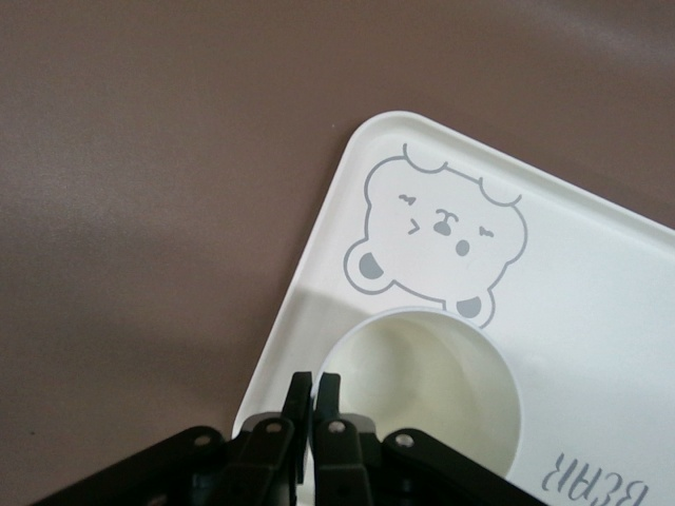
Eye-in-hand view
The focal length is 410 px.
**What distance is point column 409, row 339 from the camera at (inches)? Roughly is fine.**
That's 8 inches.

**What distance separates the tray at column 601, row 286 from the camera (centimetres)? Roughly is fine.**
About 25 centimetres from the camera.

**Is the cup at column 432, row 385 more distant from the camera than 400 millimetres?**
No.

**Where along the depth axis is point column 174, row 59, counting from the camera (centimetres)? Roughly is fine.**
I'd estimate 23 centimetres.

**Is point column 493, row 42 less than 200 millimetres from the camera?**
No.

